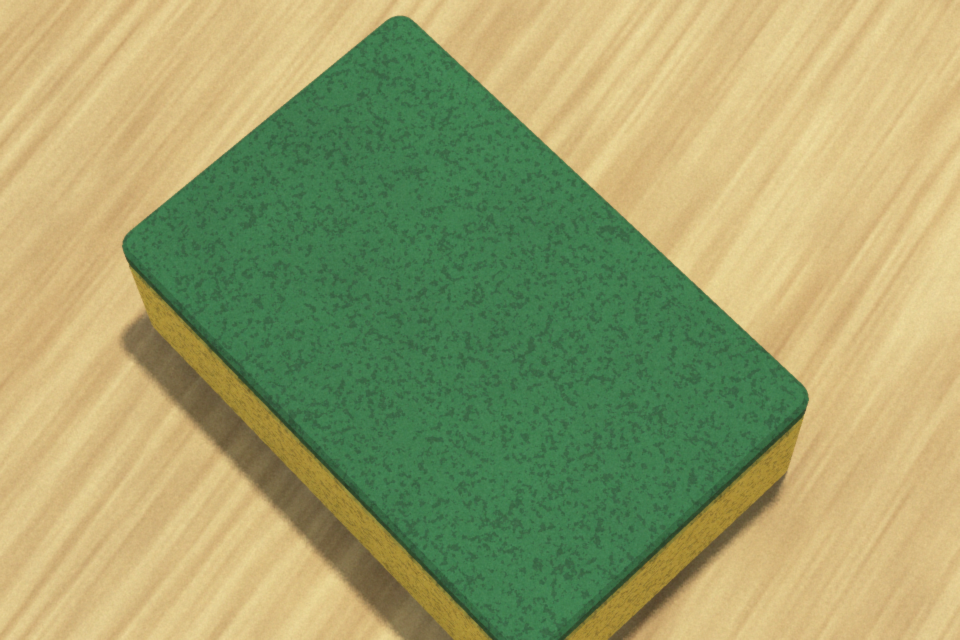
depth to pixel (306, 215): 44.0 cm
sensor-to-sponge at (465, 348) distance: 42.9 cm
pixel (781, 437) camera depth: 43.0 cm
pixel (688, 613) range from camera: 44.9 cm
